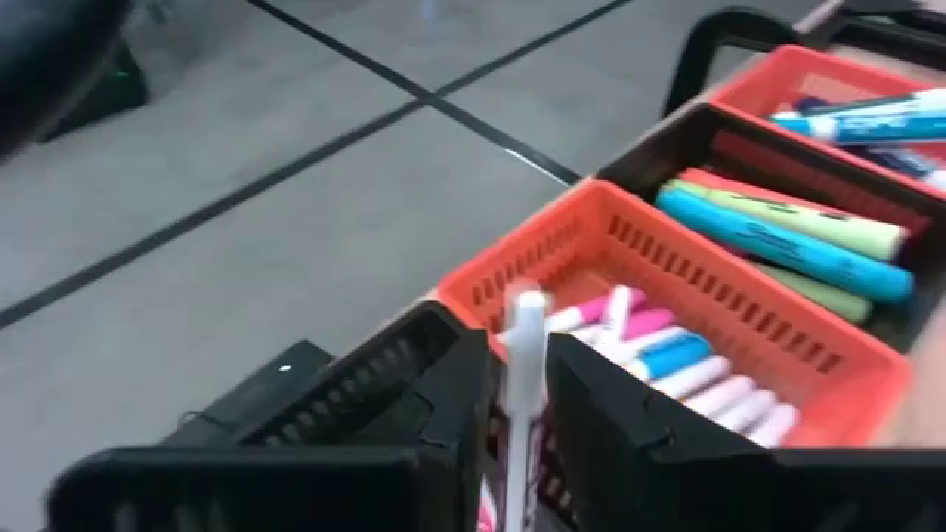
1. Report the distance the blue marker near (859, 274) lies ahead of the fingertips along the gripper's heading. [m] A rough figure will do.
0.12 meters
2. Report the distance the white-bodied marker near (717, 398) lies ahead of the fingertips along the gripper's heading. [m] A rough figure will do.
0.09 meters
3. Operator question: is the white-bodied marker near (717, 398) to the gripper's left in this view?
No
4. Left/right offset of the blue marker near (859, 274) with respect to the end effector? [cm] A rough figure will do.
Right by 17 centimeters
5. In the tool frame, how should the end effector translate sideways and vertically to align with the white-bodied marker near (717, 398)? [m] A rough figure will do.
Right by 0.10 meters, down by 0.07 meters
